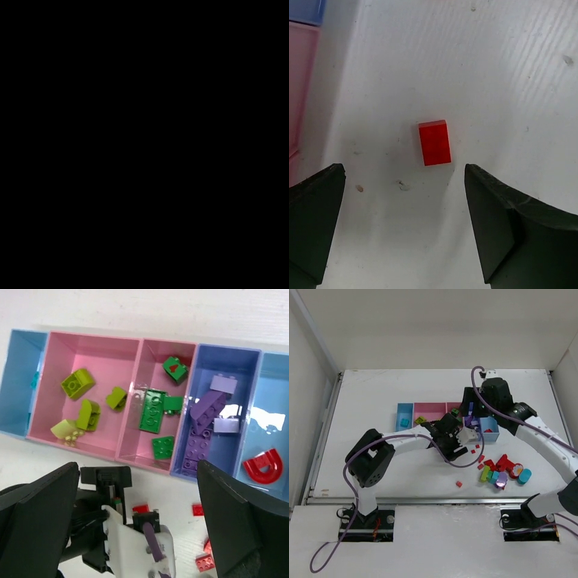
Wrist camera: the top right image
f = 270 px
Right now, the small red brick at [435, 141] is 25 millimeters from the gripper tips.
